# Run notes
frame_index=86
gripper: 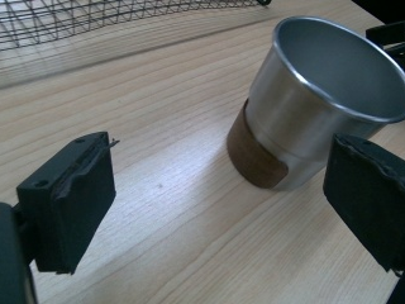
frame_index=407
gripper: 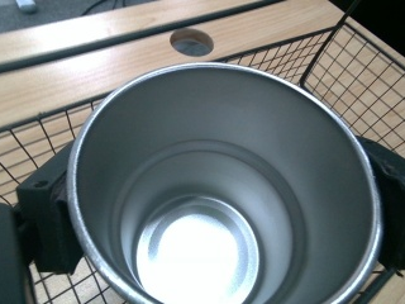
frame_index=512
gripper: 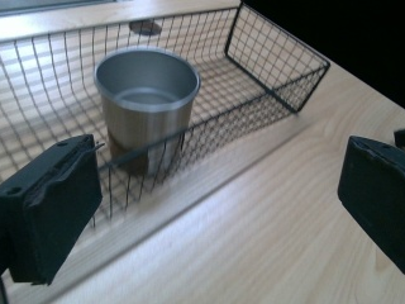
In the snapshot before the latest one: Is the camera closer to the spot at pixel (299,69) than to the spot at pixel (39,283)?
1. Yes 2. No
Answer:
2.
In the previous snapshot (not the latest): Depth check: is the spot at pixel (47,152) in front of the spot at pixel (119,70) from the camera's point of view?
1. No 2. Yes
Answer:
2.
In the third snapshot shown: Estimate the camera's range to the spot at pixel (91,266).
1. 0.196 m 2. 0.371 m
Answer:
1.
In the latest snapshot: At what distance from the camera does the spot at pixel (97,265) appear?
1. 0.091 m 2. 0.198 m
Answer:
2.
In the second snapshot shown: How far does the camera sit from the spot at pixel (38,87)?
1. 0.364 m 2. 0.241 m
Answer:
2.
